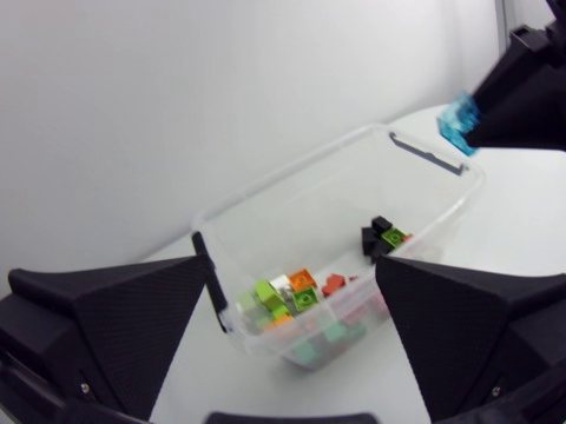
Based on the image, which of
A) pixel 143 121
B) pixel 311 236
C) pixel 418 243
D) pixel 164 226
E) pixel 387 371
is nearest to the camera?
pixel 418 243

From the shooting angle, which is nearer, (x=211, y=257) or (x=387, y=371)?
(x=211, y=257)

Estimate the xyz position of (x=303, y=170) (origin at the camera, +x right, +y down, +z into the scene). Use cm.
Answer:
(2.6, -5.2, 32.9)

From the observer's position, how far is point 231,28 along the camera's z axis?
0.41 m

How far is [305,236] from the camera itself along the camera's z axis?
14.75 inches

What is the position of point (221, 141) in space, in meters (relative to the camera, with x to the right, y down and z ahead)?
(-0.129, -0.143, 0.528)

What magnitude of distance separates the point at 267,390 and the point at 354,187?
302mm

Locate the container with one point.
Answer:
(277, 183)

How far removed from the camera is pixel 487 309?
4.2 cm

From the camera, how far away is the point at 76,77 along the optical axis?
323 mm

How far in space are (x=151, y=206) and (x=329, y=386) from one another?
47.2 cm

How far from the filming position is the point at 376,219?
0.41 metres

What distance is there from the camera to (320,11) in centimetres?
46.7

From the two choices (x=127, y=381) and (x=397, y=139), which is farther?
(x=397, y=139)

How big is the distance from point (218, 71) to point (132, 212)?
1.115 feet

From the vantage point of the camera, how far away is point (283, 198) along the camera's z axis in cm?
33.4

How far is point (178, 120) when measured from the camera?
46.5cm

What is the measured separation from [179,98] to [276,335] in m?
0.45
